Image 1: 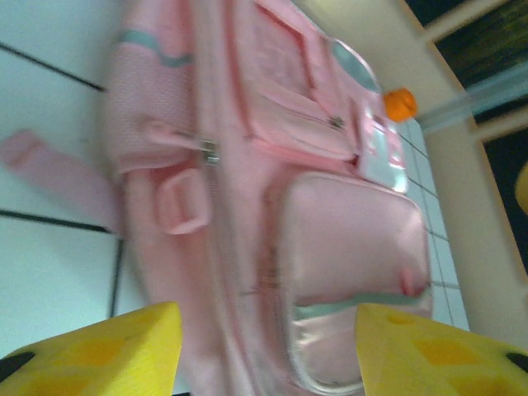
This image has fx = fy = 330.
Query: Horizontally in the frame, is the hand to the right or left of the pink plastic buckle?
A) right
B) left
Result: A)
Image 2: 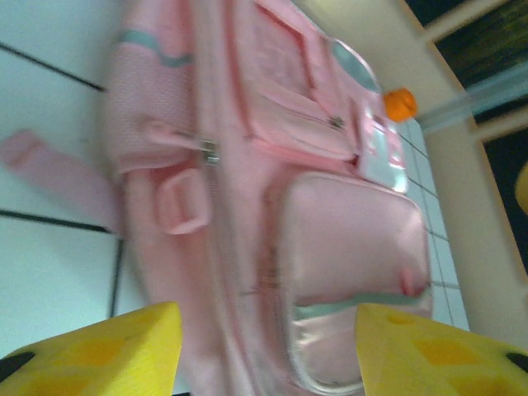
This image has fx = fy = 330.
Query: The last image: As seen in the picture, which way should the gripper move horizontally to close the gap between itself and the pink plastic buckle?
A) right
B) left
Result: B)
